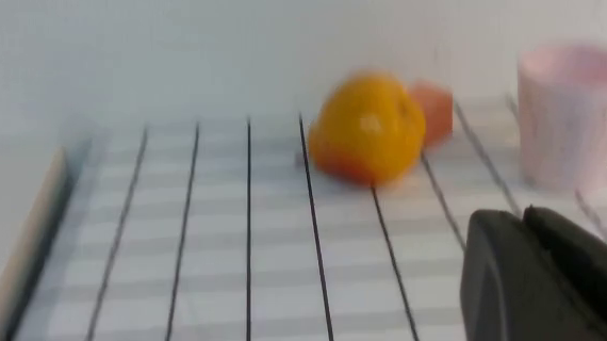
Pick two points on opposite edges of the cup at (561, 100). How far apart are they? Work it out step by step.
Physical size ≈ 11.4 cm
Edges: (561, 45), (561, 190)
Size in pixels = 190 − 45 = 145 px
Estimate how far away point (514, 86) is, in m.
0.629
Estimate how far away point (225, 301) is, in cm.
41.7
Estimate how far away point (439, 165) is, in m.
0.536
